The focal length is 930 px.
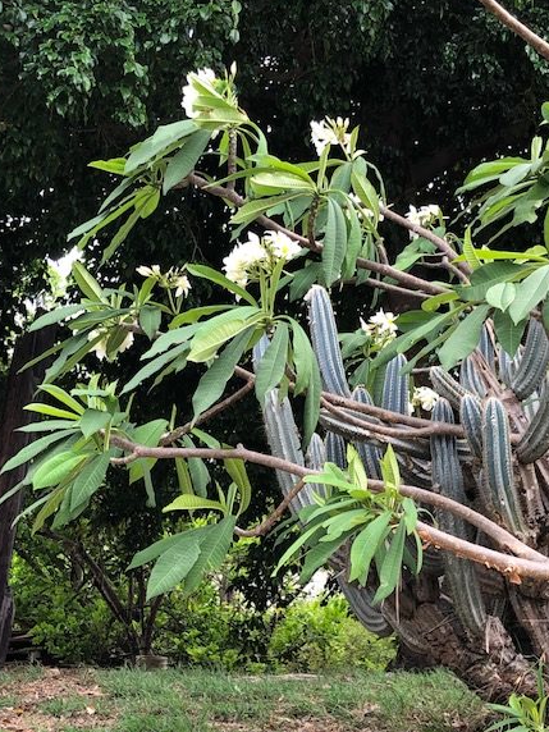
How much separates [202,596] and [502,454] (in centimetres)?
613

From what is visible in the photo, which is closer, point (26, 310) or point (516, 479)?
point (516, 479)

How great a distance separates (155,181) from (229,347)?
0.56 meters

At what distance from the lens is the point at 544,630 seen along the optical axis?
9.62 ft

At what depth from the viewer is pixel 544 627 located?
294cm

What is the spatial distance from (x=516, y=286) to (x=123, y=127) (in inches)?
163

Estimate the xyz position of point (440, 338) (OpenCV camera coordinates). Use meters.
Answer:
(0.34, -0.06, 1.88)

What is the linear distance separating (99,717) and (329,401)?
92.0 inches

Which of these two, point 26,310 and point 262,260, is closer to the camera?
point 262,260

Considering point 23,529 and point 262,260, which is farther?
point 23,529

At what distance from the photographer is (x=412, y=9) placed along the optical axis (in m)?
5.72

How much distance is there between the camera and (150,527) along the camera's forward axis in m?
7.41

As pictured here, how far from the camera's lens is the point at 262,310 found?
5.78ft

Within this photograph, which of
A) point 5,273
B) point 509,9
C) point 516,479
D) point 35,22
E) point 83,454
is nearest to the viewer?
point 83,454

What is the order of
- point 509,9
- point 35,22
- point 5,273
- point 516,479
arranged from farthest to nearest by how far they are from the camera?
point 5,273 → point 509,9 → point 35,22 → point 516,479

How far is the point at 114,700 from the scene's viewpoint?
4395 millimetres

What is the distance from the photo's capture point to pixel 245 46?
5503 millimetres

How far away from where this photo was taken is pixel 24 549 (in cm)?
836

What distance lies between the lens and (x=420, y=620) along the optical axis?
309cm

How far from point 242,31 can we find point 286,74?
52 centimetres

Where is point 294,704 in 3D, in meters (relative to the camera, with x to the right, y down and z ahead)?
(0.09, 1.51, 4.14)

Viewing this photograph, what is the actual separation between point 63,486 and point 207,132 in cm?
80

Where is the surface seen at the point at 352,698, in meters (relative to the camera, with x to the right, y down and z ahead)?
(0.35, 1.48, 4.13)
